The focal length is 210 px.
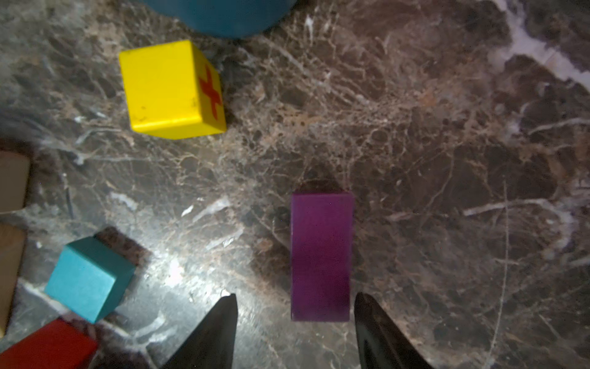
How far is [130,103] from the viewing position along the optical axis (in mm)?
81

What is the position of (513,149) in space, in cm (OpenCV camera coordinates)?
(11.3, -1.9, 10.5)

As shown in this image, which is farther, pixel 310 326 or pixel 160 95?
pixel 310 326

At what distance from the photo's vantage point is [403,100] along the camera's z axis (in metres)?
0.105

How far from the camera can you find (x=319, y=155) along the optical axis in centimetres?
10.8

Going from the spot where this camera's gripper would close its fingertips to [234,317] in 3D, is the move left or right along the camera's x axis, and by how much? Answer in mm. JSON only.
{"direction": "left", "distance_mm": 27}

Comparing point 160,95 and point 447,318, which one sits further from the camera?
point 447,318

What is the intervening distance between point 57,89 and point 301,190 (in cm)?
13.9

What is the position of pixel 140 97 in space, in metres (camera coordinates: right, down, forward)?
(-0.059, -0.033, 0.080)

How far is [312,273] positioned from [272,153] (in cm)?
6.0

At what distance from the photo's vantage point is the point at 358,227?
0.111 m

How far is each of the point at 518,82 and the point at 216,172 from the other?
0.519ft

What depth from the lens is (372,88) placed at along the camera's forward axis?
0.343ft

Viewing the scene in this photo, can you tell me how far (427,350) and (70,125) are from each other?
22.8 centimetres

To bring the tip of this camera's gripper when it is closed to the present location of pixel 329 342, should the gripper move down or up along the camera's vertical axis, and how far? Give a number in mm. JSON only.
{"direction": "down", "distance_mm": 30}

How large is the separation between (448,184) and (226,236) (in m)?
0.121

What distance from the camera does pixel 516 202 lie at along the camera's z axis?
10.7cm

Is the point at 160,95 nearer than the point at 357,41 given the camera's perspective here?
Yes

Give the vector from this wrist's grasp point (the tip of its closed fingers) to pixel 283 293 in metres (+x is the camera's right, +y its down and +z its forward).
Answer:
(-0.006, 0.004, 0.021)

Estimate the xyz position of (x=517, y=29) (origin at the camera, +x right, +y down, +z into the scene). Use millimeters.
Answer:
(109, -72, 100)

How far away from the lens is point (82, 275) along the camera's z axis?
103 mm

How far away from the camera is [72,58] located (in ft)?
0.354

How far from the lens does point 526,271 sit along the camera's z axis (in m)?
0.110

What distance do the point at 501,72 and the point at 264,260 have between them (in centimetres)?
15.0

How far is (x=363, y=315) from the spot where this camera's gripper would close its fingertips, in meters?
0.031
